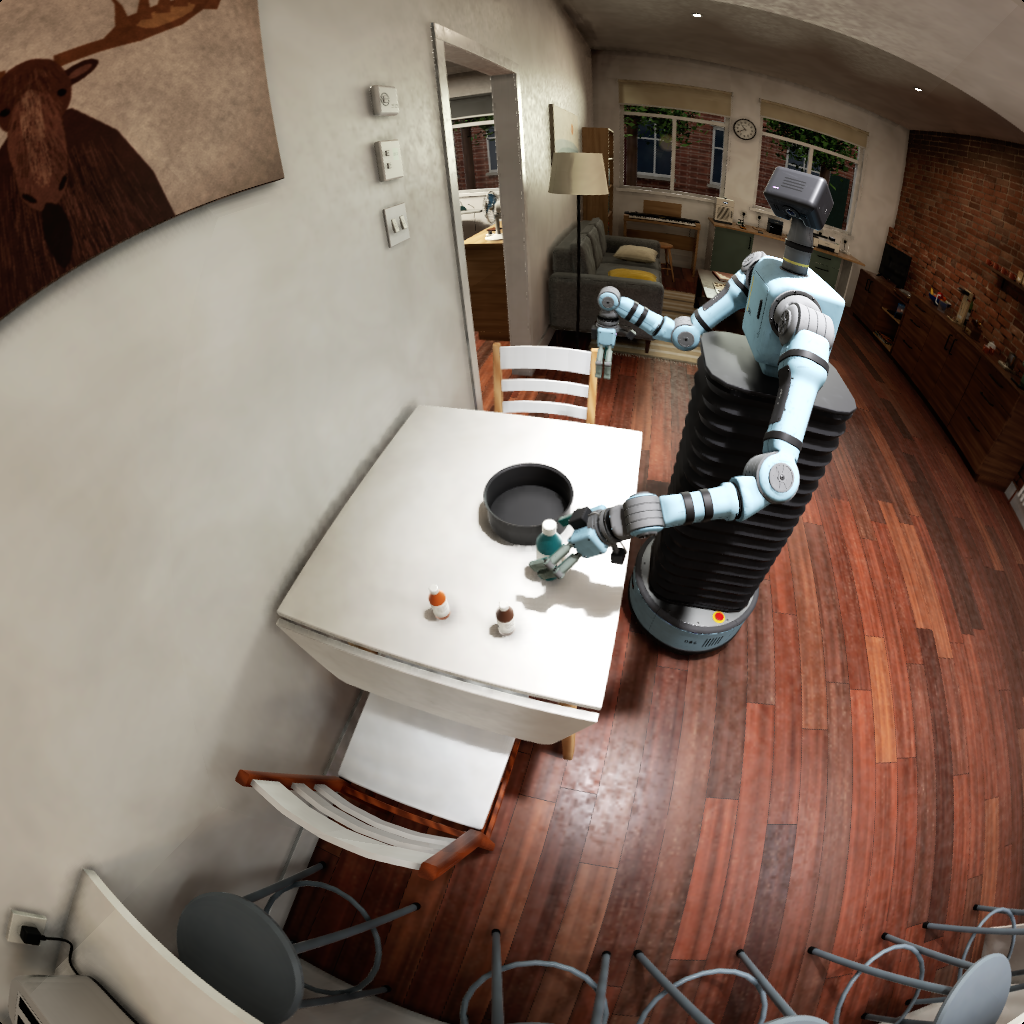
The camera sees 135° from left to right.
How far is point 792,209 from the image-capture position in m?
0.575

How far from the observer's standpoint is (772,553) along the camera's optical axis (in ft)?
3.772

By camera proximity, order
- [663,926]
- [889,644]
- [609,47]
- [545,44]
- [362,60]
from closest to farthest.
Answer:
[362,60]
[663,926]
[889,644]
[545,44]
[609,47]

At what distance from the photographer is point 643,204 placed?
447.3 centimetres

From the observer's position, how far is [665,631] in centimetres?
145.0

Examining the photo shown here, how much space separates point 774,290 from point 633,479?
0.603m

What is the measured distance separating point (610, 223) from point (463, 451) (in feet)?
16.196

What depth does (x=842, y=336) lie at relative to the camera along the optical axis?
3.664m

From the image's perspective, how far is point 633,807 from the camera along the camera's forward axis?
46.23 inches

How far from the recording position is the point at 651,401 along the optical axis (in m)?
2.719

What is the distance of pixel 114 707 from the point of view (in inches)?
19.02

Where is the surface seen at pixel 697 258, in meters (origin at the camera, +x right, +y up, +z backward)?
(2.553, 3.488, -4.915)

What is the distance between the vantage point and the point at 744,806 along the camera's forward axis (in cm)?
110.9

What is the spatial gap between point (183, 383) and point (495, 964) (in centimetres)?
147.3

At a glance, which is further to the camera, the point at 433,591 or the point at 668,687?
the point at 668,687

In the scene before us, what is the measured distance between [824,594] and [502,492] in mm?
1632

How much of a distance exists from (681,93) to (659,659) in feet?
20.139

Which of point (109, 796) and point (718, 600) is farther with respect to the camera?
point (718, 600)

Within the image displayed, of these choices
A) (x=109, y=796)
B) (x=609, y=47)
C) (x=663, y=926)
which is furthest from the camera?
(x=609, y=47)

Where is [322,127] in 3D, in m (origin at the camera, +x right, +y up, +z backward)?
(-0.443, 0.899, -0.666)

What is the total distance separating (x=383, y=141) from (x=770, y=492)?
1278 mm

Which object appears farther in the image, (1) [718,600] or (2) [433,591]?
(1) [718,600]

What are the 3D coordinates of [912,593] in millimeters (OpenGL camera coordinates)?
(2081, -423, -1556)
